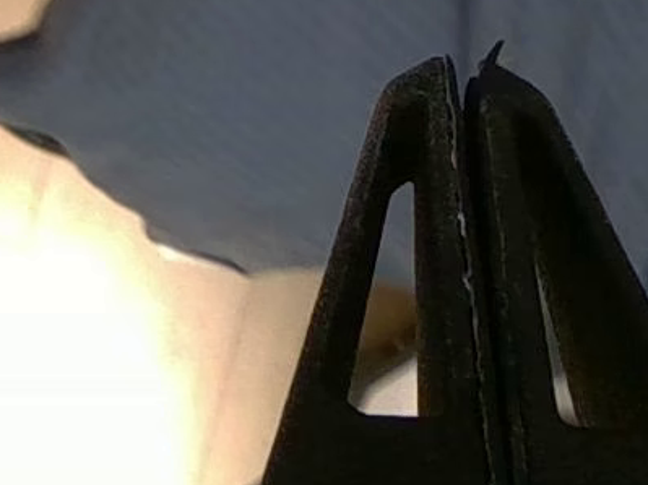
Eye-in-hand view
Q: What's the depth of the point at [21, 94] in this frame, in metres?
A: 0.417
Q: how far between the point at [572, 72] and the point at [21, 94]
I need it in metres.
A: 0.214
Q: For the log: distance between the point at [627, 67] and the point at [2, 305], in metres?
A: 0.702
Q: Camera-to-point at [627, 67] range, in metres?
A: 0.352
Q: Compute the norm of the vector from the point at [330, 33] to the point at [80, 435]. I need it in metres.
A: 0.702
Q: What's the distance to the point at [166, 130] from the camera position, in metres?
A: 0.392
